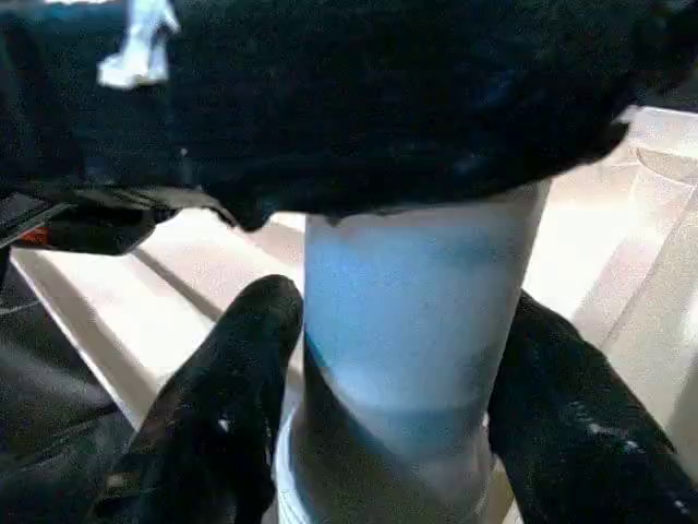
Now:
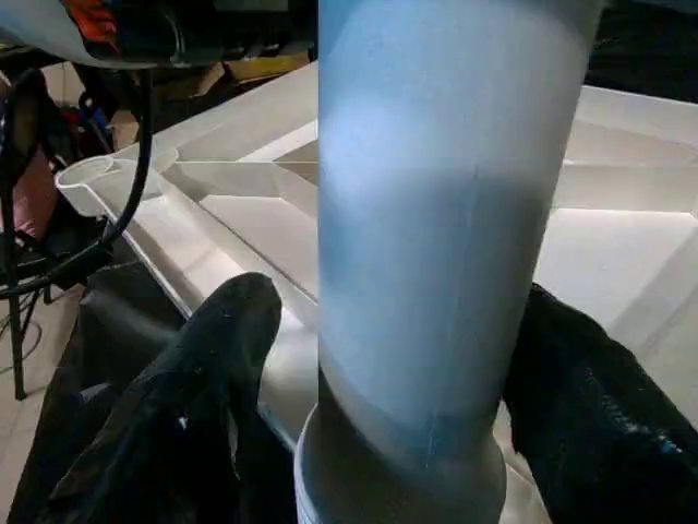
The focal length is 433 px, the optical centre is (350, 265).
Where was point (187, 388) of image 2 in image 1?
on the gripper
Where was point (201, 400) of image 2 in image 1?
on the gripper
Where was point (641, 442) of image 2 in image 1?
on the gripper
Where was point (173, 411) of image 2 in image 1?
on the gripper
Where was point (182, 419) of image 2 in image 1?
on the gripper
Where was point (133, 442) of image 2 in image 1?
on the gripper
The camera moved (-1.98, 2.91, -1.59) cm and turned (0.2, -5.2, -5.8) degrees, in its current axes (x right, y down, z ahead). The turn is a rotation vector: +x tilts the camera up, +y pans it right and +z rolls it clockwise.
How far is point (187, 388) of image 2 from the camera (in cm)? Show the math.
In image 1: it moves with the camera, so can't triangulate
Depth: about 6.4 cm
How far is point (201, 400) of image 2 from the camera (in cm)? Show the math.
In image 1: it moves with the camera, so can't triangulate
Depth: about 6.5 cm
